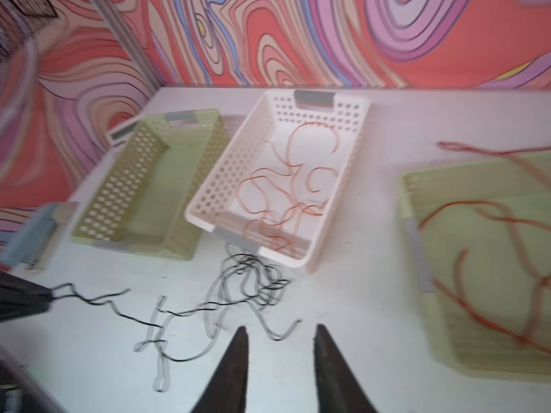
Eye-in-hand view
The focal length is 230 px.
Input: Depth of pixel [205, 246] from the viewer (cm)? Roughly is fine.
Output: It's 42 cm away.
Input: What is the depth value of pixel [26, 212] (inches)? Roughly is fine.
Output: The depth is 23 in.
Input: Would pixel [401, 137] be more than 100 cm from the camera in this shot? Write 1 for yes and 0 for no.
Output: 0
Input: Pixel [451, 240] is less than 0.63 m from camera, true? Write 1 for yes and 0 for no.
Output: 1
